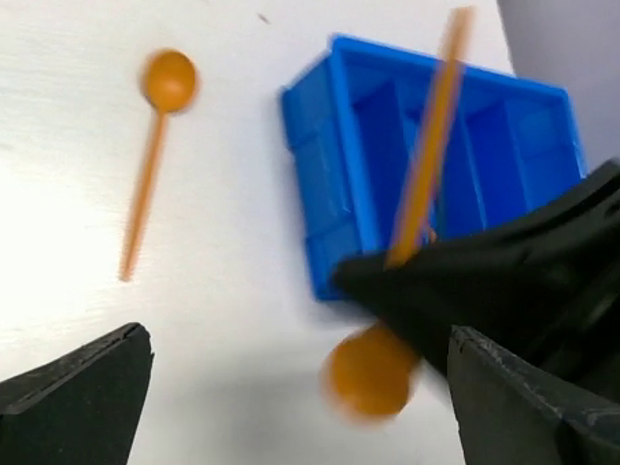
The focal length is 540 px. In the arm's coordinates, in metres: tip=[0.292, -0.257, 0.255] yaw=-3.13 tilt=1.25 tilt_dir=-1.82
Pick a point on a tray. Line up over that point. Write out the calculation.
Tray: at (324, 148)
Going straight down, the gripper lands at: (75, 386)
Gap right in the picture ≈ 0.146 m
Gap up in the picture ≈ 0.184 m
Picture right, in the arm's axes = (cos(yaw), sin(yaw)) = (cos(-3.13), sin(-3.13)) = (-1.000, -0.012)
Picture up, in the arm's axes = (-sin(yaw), cos(yaw)) = (0.012, -1.000)
Move = gap right × picture right + gap up × picture up = 0.146 × (-1.000, -0.012) + 0.184 × (0.012, -1.000) = (-0.144, -0.186) m
Goal = tip + move = (0.292, -0.257) + (-0.144, -0.186) = (0.148, -0.443) m
Length of the move = √((-0.144)² + (-0.186)²) = 0.235 m
Already lined up (within 0.02 m)? 0.235 ≥ 0.02, so no
